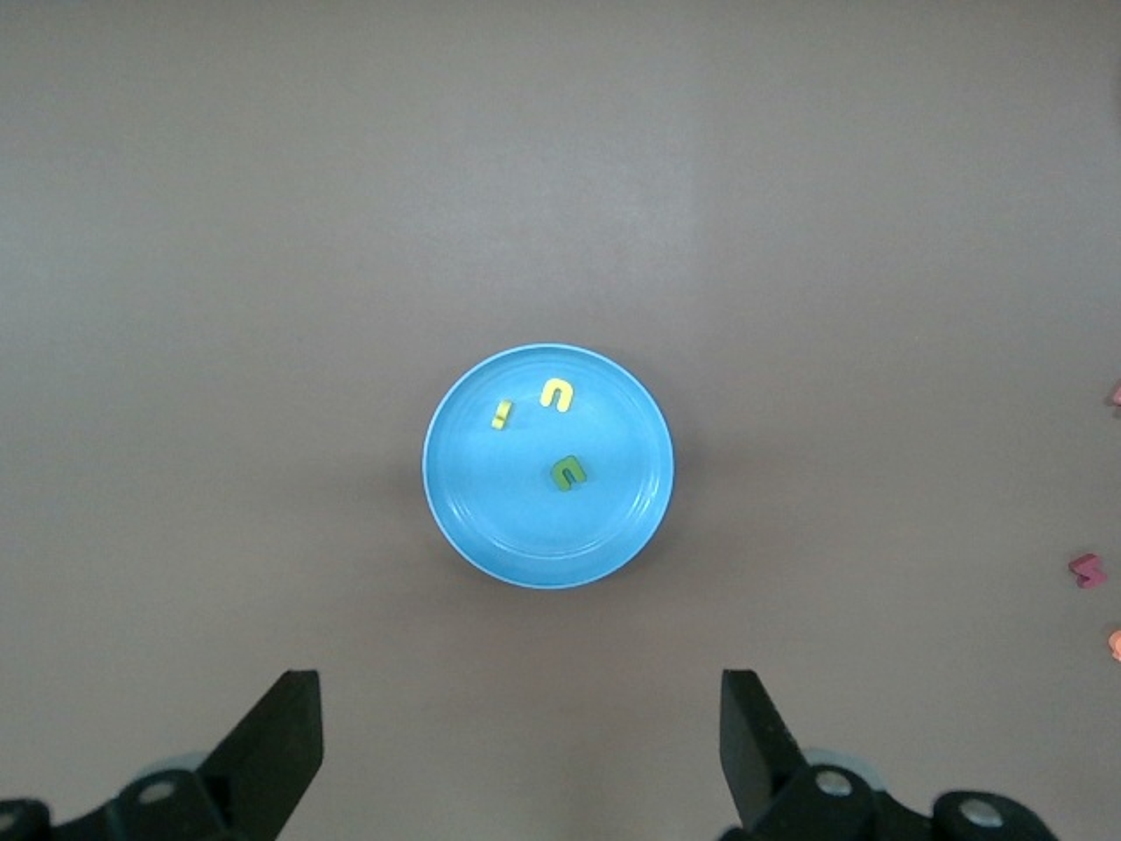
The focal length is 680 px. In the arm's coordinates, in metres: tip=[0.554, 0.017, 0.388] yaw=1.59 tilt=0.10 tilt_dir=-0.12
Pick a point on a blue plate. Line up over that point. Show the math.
Blue plate: pixel (538, 517)
Spot straight below the gripper: (559, 416)
Gap right in the picture: about -0.020 m
Gap up in the picture: about -0.084 m
Picture right, in the arm's axes = (cos(yaw), sin(yaw)) = (cos(1.59), sin(1.59)) = (-0.019, 1.000)
Picture up, in the arm's axes = (-sin(yaw), cos(yaw)) = (-1.000, -0.019)
Move = gap right * picture right + gap up * picture up = -0.020 * (-0.019, 1.000) + (-0.084) * (-1.000, -0.019) = (0.084, -0.018) m
Target = tip + move = (0.554, 0.017) + (0.084, -0.018) = (0.638, -0.001) m
Distance to move = sqrt(0.084^2 + (-0.018)^2) = 0.086 m
Lined up before moving (within 0.02 m)? 0.086 >= 0.02, so no
